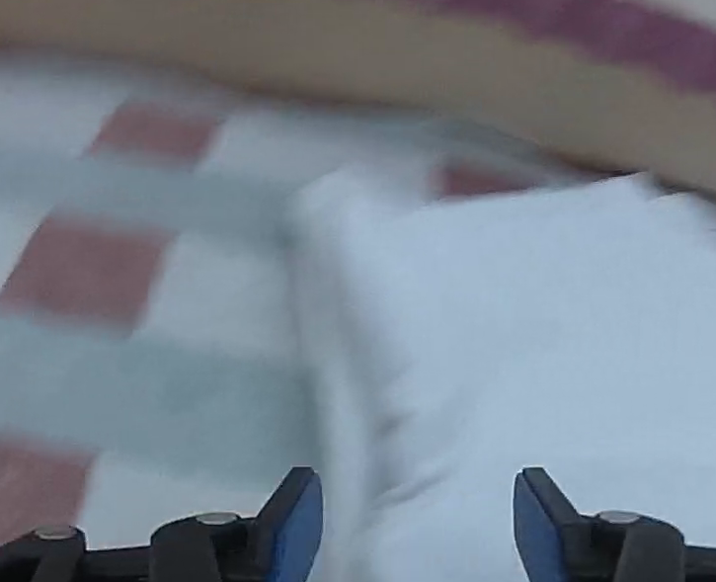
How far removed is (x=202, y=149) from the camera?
0.41 m

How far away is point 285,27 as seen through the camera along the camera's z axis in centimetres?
46.2

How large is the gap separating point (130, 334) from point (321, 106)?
0.24m

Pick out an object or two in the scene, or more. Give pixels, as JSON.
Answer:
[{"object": "folded white garment", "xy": [558, 375]}]

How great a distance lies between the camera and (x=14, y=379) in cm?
26.4

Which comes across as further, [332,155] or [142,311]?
[332,155]

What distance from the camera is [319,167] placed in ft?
1.37

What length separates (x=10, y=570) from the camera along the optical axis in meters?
0.09

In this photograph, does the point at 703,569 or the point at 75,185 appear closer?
the point at 703,569

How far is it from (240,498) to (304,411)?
4.7 centimetres

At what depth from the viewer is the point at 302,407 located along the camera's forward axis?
0.922ft

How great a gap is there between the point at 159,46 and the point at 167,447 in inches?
12.41

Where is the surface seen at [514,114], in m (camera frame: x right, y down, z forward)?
(0.106, -0.123, 0.492)

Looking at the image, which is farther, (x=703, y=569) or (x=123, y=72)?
(x=123, y=72)

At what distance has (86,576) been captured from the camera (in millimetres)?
91

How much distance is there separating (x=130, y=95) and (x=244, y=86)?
7.8 centimetres

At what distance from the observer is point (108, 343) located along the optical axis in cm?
28.8

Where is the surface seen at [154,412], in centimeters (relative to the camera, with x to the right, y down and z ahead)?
(-7.7, 4.5, 26.7)
